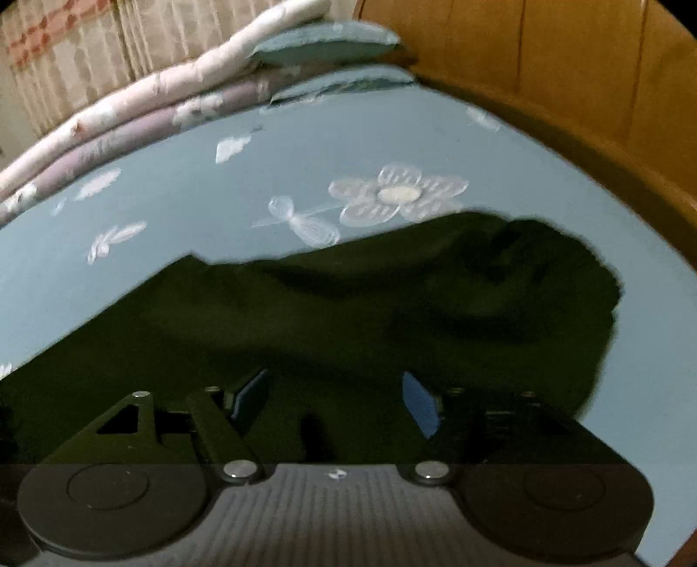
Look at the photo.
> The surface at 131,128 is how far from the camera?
Around 0.736m.
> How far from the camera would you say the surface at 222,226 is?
Around 0.352m.
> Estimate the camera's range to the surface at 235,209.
Around 0.375m.
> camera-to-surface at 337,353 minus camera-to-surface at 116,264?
Around -0.146m.
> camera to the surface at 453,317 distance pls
Around 0.183m.
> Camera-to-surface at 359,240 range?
Around 0.254m.
